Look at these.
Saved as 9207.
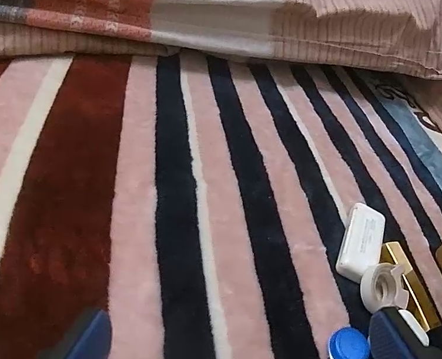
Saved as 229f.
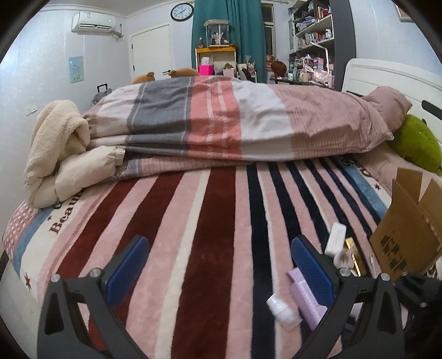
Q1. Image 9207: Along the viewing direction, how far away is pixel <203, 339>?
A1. 20.2 cm from the camera.

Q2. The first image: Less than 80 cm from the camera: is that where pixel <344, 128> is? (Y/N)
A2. Y

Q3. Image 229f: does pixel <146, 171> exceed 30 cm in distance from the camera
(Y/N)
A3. Y

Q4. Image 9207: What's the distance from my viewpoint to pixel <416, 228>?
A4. The camera is 34.2 cm from pixel <416, 228>.

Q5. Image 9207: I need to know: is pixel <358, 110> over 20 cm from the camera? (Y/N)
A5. Y

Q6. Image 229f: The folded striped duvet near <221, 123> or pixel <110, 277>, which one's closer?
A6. That's pixel <110, 277>.

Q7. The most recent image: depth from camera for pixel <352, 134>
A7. 43.5 cm.

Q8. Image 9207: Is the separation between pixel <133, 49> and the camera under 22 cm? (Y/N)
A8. N

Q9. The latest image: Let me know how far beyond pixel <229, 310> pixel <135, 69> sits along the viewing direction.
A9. Pixel <135, 69> is 215.9 cm farther back.

